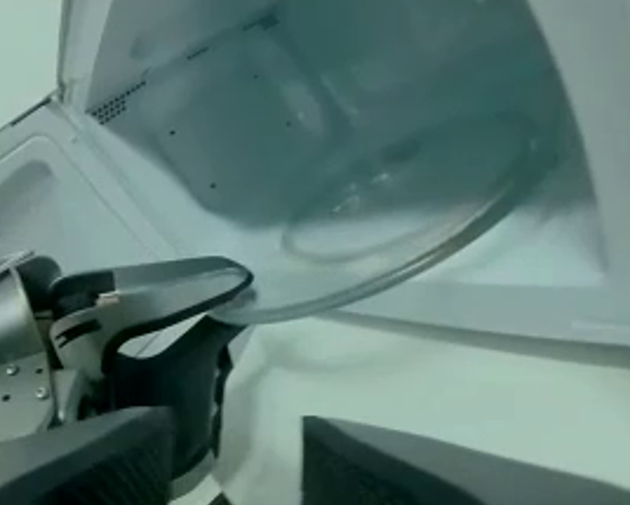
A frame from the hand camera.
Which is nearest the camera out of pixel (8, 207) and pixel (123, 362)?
pixel (123, 362)

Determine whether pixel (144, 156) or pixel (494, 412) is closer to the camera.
pixel (494, 412)

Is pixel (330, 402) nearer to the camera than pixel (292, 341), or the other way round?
pixel (330, 402)

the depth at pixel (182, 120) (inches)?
12 inches

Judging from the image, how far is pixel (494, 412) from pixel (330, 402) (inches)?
3 inches

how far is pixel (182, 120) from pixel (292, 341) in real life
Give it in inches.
9 inches

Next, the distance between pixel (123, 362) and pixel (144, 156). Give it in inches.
8 inches

